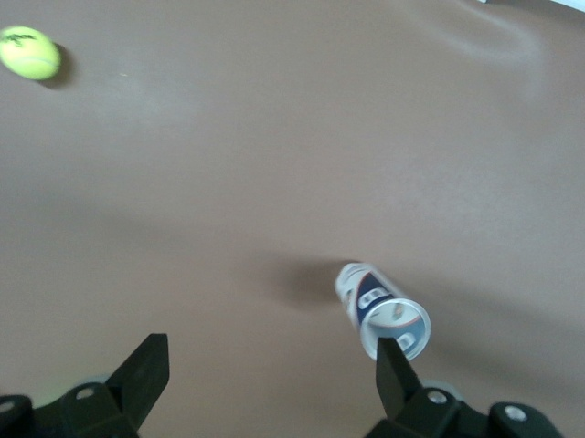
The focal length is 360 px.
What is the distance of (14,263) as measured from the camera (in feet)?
1.902

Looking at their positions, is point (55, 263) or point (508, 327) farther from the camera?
point (508, 327)

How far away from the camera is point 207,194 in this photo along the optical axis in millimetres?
576

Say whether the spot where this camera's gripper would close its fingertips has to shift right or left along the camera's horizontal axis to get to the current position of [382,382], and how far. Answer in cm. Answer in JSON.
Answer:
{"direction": "right", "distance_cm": 4.5}

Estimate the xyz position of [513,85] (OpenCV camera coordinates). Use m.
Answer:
(0.354, -0.224, 0.571)

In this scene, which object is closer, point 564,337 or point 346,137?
point 346,137

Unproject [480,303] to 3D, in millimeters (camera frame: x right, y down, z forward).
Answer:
(324, 141, 616)

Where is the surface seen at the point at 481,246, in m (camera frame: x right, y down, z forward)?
(0.318, 0.041, 0.603)

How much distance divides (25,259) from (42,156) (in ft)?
0.569

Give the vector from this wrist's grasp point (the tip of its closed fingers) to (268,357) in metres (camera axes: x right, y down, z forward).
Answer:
(-0.037, 0.172, 0.451)

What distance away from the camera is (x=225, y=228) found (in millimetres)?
585

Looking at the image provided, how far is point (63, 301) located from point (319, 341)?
0.439 meters

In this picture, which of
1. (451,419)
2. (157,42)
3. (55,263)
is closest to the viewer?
(451,419)

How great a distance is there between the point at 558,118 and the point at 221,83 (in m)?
0.553

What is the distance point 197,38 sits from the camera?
546 mm

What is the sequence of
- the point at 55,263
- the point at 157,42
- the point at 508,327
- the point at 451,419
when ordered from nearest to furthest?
the point at 451,419
the point at 157,42
the point at 55,263
the point at 508,327

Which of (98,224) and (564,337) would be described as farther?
(564,337)

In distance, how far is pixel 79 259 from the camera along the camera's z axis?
1.911ft

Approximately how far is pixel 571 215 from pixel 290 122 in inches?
19.93

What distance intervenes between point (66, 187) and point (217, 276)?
281 millimetres

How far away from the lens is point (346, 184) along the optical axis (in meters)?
0.582

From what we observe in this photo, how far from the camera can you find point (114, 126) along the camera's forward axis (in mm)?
558

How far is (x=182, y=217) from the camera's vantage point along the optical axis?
1.902ft

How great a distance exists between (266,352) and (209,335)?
102mm

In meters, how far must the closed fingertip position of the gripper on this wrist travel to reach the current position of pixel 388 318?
0.255

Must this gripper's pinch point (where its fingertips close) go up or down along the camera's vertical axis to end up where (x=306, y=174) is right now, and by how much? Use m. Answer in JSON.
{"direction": "up", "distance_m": 0.141}

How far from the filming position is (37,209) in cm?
57.0
